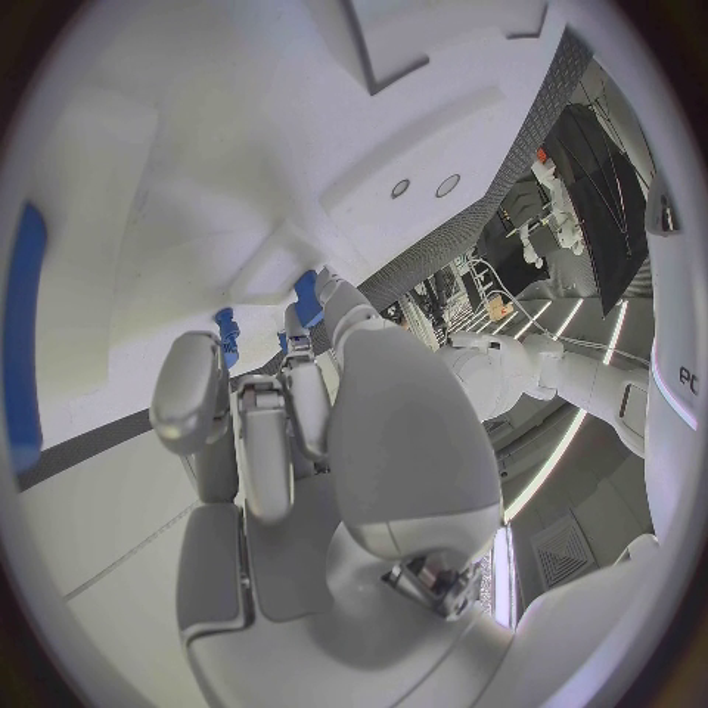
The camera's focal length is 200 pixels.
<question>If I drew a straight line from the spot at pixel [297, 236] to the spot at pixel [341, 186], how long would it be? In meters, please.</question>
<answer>0.033 meters</answer>
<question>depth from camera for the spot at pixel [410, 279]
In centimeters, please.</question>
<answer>43.7 centimeters</answer>
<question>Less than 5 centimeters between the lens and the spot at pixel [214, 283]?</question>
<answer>no</answer>
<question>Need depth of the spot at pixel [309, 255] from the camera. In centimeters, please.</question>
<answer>12.4 centimeters</answer>
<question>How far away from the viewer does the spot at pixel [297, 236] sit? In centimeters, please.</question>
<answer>10.2 centimeters</answer>
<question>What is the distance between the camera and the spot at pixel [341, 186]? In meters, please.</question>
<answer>0.085 meters</answer>
